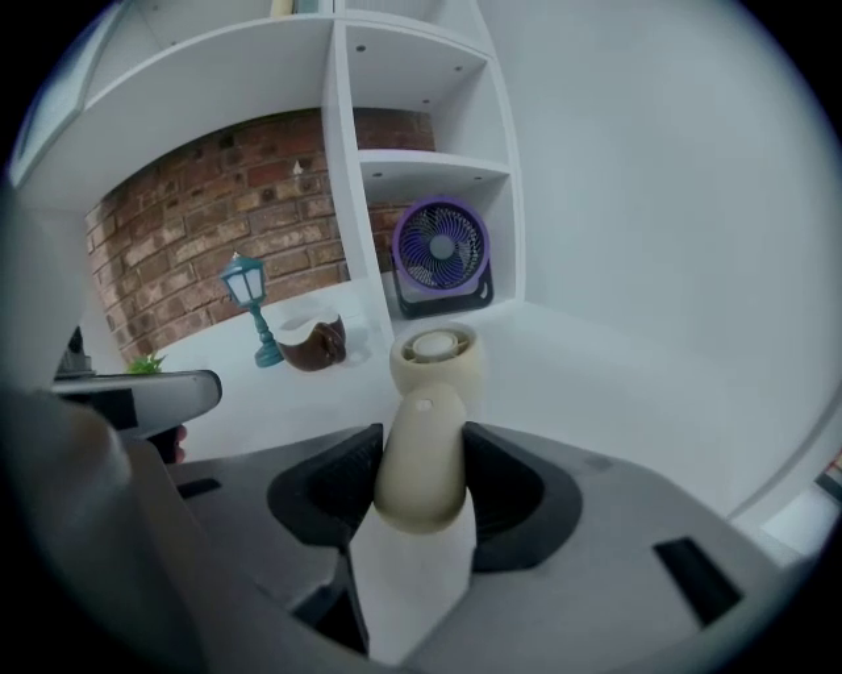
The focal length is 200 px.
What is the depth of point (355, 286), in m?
0.390
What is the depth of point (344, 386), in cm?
23.2
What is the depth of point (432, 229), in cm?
28.6
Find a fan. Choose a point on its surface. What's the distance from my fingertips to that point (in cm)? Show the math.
Where the fingertips would meet: pixel (410, 423), depth ≈ 10.7 cm
Fan: pixel (440, 240), depth ≈ 29.0 cm
Forward = object depth - fingertip depth = 29.0 - 10.7 = 18.3 cm
Right of the fingertips ≈ 3.4 cm
Down from the fingertips ≈ -19.2 cm
Straight-line distance = sqrt(forward^2 + right^2 + down^2) = sqrt(18.3^2 + 3.4^2 + (-19.2)^2) = 26.7 cm
